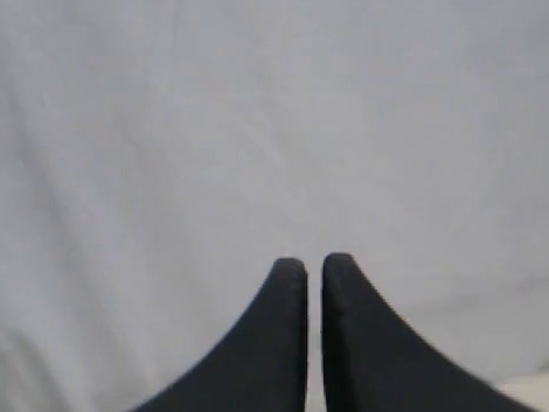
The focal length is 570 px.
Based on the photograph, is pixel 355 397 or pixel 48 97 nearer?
pixel 355 397

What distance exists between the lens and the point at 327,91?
0.71m

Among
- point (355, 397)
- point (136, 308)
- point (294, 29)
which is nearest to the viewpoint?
point (355, 397)

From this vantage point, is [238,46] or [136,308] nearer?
[238,46]

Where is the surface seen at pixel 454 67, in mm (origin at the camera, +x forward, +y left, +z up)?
(692, -221, 170)

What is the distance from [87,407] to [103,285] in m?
0.19

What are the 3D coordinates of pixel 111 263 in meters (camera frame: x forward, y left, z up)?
(0.806, 0.223, -0.077)

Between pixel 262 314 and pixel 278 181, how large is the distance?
0.66 m

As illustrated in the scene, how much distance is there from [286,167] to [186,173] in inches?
5.25

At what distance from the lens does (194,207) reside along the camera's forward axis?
77.3cm

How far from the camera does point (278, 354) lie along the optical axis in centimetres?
8.0

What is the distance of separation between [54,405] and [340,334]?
89.4 centimetres

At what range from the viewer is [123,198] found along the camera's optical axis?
30.71 inches

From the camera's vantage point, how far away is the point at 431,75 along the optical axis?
0.70m

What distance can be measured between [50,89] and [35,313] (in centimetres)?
31.6

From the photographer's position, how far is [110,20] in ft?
2.38

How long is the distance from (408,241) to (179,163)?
317 millimetres

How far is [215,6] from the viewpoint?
0.70 m

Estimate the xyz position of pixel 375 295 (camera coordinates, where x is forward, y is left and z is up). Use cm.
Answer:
(9.6, -1.7, -1.5)

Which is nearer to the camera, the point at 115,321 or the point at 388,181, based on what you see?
the point at 388,181

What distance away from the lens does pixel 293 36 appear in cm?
70.2

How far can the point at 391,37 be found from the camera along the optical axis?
69.0cm

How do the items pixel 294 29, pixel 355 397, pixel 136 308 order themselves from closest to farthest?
pixel 355 397, pixel 294 29, pixel 136 308
